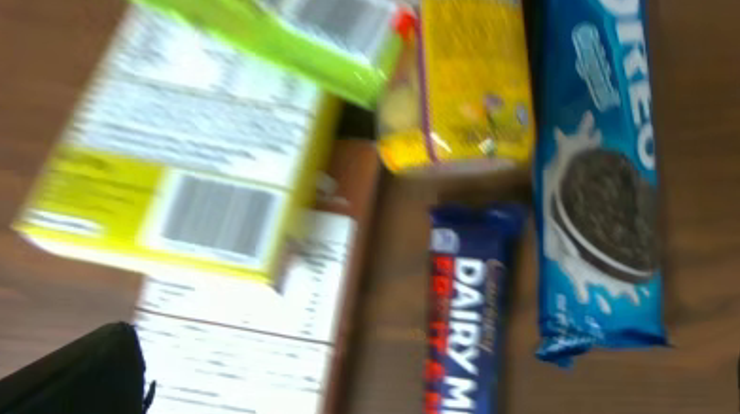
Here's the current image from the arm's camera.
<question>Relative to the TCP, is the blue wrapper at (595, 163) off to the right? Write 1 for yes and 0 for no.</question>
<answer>1</answer>
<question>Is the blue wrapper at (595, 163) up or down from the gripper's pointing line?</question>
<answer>down</answer>
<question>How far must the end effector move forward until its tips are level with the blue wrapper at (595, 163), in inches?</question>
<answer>4.8</answer>
